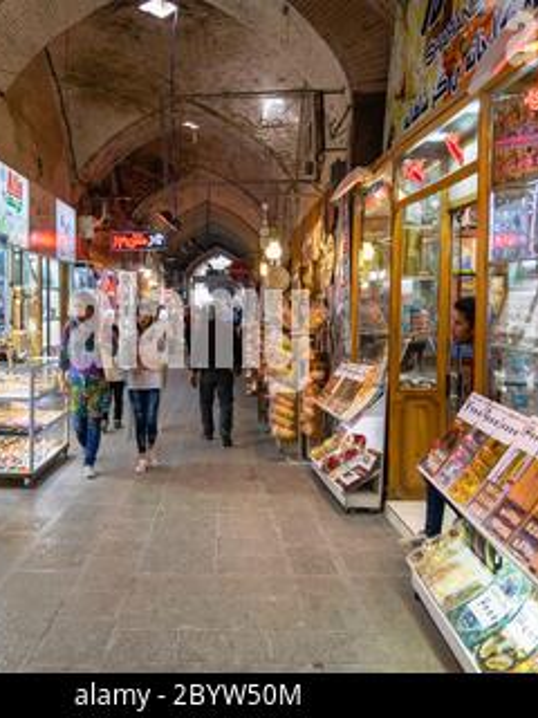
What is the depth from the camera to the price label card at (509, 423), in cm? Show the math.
Edge pixels: (514, 410), (498, 442)
True size across the view ≈ 15.8 cm
Size in pixels = sqrt((514 - 498)^2 + (442 - 410)^2) = 36 px
Focal length ≈ 670 px
Depth = focal length * true size / size in pixels = 670 * 15.8 / 36 = 294.1 cm
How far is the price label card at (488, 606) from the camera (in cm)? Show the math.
Edge pixels: (469, 619), (504, 589)
True size across the view ≈ 18.3 cm
Size in pixels = sqrt((504 - 469)^2 + (619 - 589)^2) = 46 px
Depth = focal length * true size / size in pixels = 670 * 18.3 / 46 = 266.5 cm
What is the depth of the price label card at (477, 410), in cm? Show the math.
Edge pixels: (484, 396), (466, 424)
True size across the view ≈ 17.0 cm
Size in pixels = sqrt((484 - 466)^2 + (424 - 396)^2) = 33 px
Depth = focal length * true size / size in pixels = 670 * 17.0 / 33 = 345.2 cm
